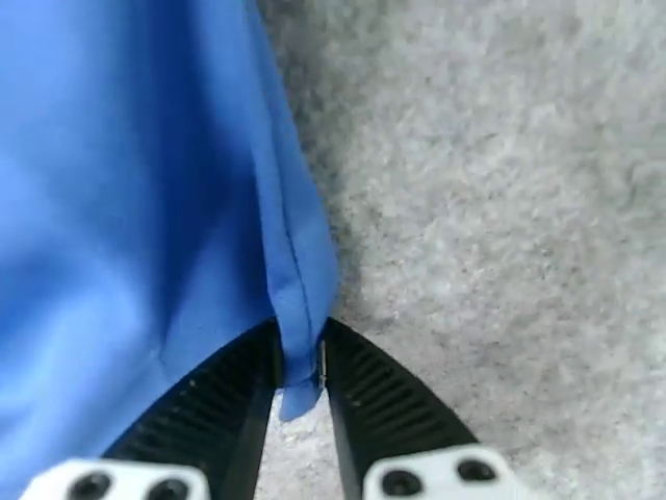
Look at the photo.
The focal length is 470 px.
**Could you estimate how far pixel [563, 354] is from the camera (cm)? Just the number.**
12.7

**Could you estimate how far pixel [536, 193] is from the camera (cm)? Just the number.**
11.1

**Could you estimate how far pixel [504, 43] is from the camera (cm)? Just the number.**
9.9

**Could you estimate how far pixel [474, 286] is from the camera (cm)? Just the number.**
12.0

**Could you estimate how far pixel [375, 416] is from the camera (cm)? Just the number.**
9.0

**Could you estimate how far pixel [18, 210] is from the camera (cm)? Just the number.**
11.3

